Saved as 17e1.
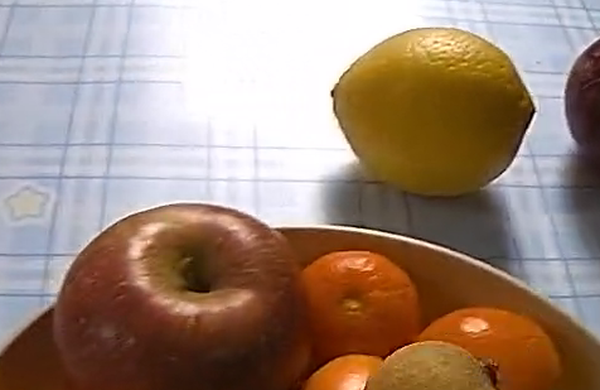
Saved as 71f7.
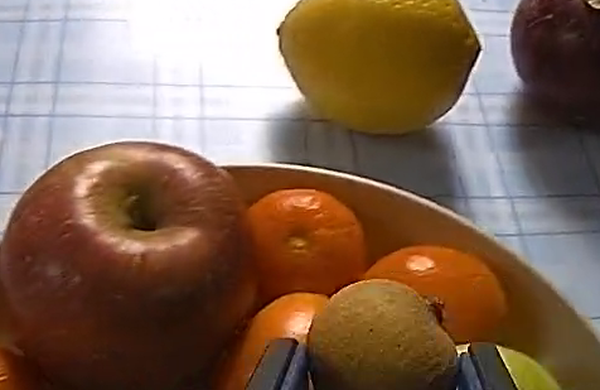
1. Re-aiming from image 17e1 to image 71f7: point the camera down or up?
down
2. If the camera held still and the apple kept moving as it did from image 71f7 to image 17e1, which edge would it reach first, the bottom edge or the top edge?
the bottom edge
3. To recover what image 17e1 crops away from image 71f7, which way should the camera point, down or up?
down
